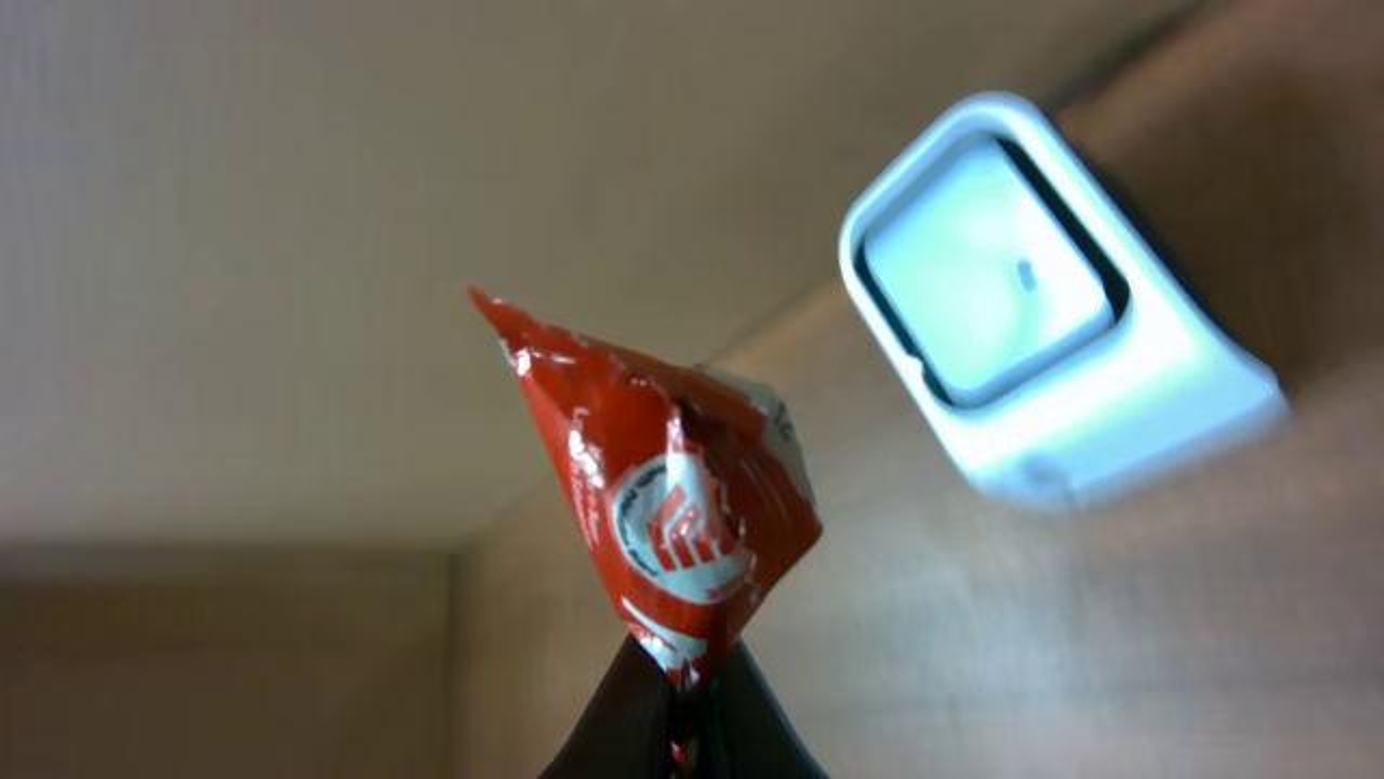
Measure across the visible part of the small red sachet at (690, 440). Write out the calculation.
Actual span ~ 2.5 cm
Opposite edges: (568, 497), (778, 400)
Span in the image = sqrt((778 - 568)**2 + (497 - 400)**2) = 231 px
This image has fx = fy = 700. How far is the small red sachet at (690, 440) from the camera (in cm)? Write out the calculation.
Distance = focal length * actual span / span in the image = 700 * 2.5 / 231 = 7.6 cm
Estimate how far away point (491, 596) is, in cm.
78.6
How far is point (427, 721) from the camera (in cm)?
86.8
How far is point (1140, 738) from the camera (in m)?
0.244
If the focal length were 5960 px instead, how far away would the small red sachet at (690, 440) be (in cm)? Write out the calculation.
Distance = focal length * actual span / span in the image = 5960 * 2.5 / 231 = 64.5 cm
